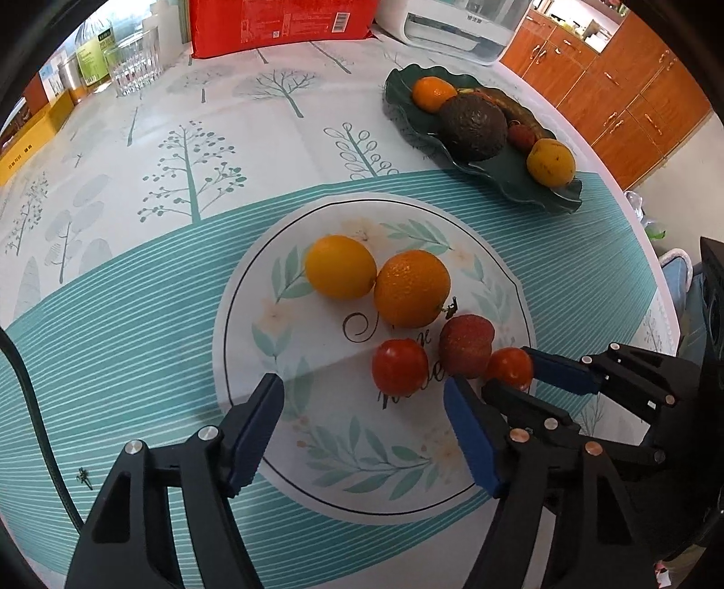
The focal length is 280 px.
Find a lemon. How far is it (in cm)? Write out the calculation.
Position in the image: (340, 267)
Opposite edges: (303, 267), (376, 267)
Size in pixels = 376 - 303 = 73 px
True size: about 3.6 cm
Distance from the camera = focal length * true size / size in pixels = 280 * 3.6 / 73 = 13.8 cm
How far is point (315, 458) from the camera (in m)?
0.123
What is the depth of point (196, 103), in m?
0.188
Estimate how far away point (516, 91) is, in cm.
35.1
